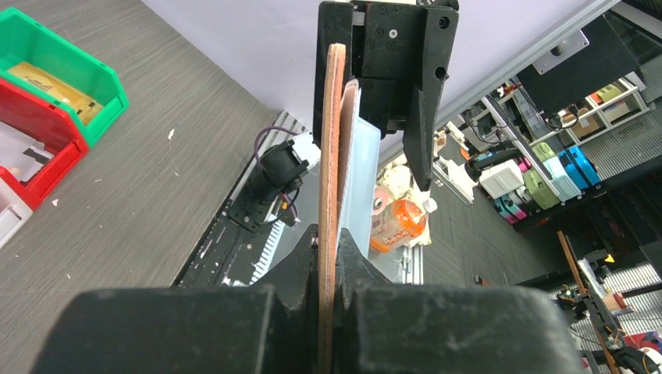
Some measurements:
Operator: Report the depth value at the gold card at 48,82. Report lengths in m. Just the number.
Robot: 0.519
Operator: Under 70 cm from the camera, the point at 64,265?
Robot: Yes.
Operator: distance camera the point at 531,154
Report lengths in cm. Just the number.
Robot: 94.8
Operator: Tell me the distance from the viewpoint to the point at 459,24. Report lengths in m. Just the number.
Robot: 0.704
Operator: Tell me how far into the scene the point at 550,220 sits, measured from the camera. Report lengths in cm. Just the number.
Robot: 454.4
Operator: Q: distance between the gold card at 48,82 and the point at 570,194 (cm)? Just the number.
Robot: 503.0
